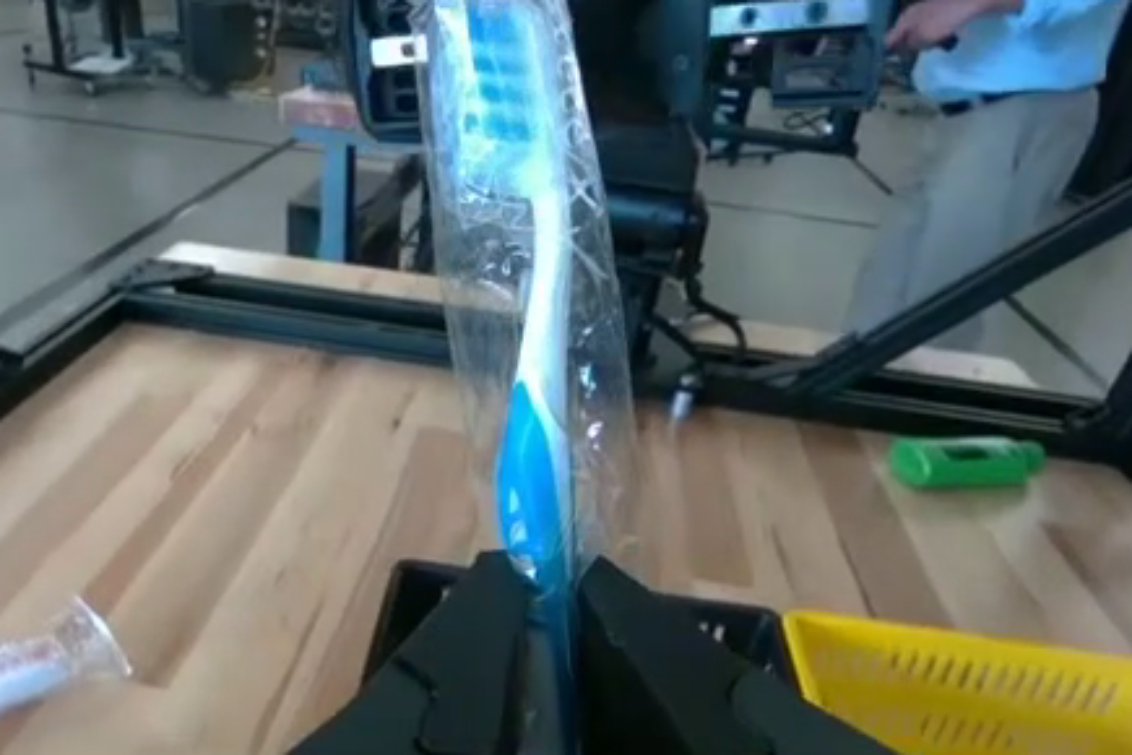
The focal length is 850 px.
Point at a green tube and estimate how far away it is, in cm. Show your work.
Location: (977, 459)
Edges: (891, 466), (1042, 459)
Size in the image = sqrt((1042 - 891)^2 + (466 - 459)^2) = 151 px
Physical size ≈ 10.3 cm
Depth = focal length * physical size / size in the image = 850 * 10.3 / 151 = 58.0 cm
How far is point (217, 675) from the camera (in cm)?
35.2
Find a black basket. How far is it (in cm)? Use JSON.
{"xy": [748, 626], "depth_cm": 33.5}
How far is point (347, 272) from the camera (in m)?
0.774
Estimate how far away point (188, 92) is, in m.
5.222
